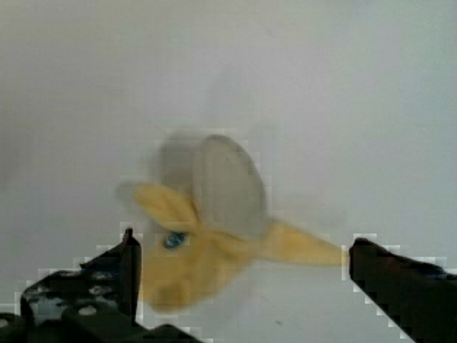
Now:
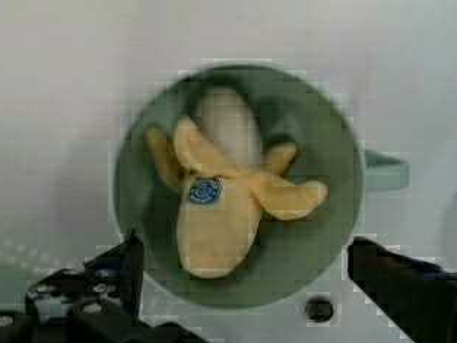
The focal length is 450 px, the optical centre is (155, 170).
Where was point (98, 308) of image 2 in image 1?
on the gripper
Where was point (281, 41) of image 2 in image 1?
out of view
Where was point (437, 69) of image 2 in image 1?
out of view
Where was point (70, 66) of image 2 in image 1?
out of view
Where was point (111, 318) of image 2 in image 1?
on the gripper
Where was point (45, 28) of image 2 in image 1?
out of view
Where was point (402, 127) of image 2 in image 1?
out of view
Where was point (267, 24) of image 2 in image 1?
out of view
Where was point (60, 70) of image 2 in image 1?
out of view
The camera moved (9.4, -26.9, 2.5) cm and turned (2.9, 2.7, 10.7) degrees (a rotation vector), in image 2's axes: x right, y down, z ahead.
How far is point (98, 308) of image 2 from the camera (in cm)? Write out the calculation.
Same point in image 1: it moves with the camera, so can't triangulate
Depth by eye ≈ 10.2 cm
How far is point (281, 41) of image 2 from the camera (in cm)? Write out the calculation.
Same point in image 1: out of view, so can't triangulate
Depth by eye ≈ 28.6 cm
